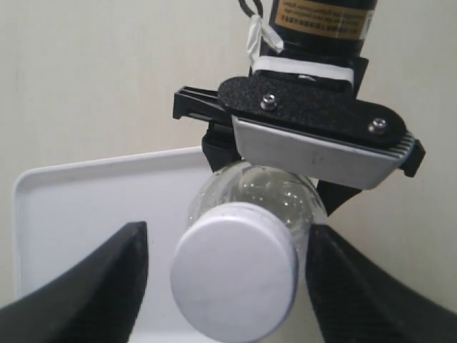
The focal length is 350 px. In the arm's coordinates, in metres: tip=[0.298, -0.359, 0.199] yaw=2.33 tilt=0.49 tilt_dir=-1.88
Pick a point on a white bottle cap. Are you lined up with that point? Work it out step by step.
White bottle cap: pixel (235, 264)
Spot straight below the gripper: (231, 249)
Offset right in the image ≈ 0.004 m
Offset up in the image ≈ -0.002 m
Image right, in the arm's axes = (cos(yaw), sin(yaw)) = (cos(2.33), sin(2.33)) = (-0.688, 0.725)
Image up, in the arm's axes = (-sin(yaw), cos(yaw)) = (-0.725, -0.688)
Move = offset right × image right + offset up × image up = 0.004 × (-0.688, 0.725) + (-0.002) × (-0.725, -0.688) = (-0.001, 0.004) m
Goal = tip + move = (0.298, -0.359) + (-0.001, 0.004) = (0.297, -0.355) m
Length of the move = √((-0.001)² + 0.004²) = 0.004 m
Lined up (within 0.02 m)? 0.004 < 0.02, so yes
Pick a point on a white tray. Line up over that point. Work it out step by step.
White tray: pixel (70, 206)
Spot straight below the gripper: (231, 249)
Offset right in the image ≈ -0.236 m
Offset up in the image ≈ -0.006 m, ignoring height (the point only appears above the landing spot because of the viewpoint)
Image right, in the arm's axes = (cos(yaw), sin(yaw)) = (cos(2.33), sin(2.33)) = (-0.688, 0.725)
Image up, in the arm's axes = (-sin(yaw), cos(yaw)) = (-0.725, -0.688)
Move = offset right × image right + offset up × image up = -0.236 × (-0.688, 0.725) + (-0.006) × (-0.725, -0.688) = (0.167, -0.167) m
Goal = tip + move = (0.298, -0.359) + (0.167, -0.167) = (0.465, -0.526) m
Length of the move = √(0.167² + (-0.167)²) = 0.236 m
Lined up to begin with (within 0.02 m)? 0.236 ≥ 0.02, so no
